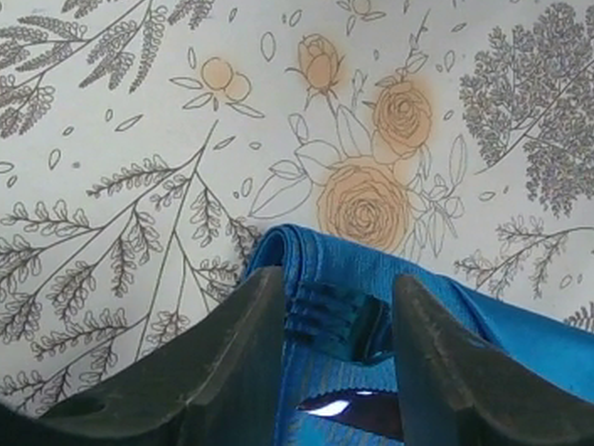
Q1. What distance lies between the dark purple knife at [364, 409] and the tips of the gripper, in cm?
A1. From the fingertips, the distance to the dark purple knife at [364, 409] comes to 9.5 cm.

